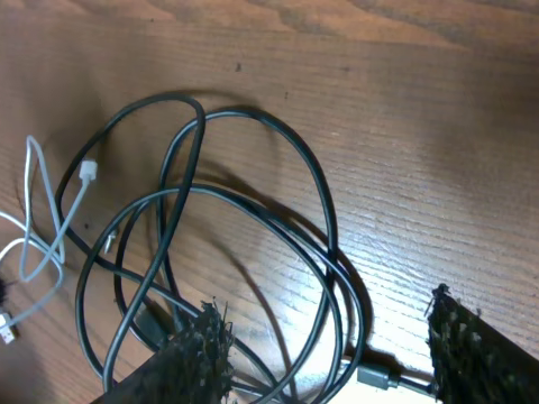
Query: If the photo were rotated 90 degrees clockwise, which would be further right: the plug located at (x=89, y=166) or the small screw located at (x=113, y=233)?
A: the small screw
B: the plug
Result: B: the plug
Query: If the robot turned its wrist camera as little as possible so that the plug located at (x=89, y=166) ended up dead centre, would it turn right or left?
A: right
B: left
Result: B: left
Query: If every pixel's y were replaced by height minus y, which side would the small screw located at (x=113, y=233) land on, right or left?
A: right
B: left
Result: B: left
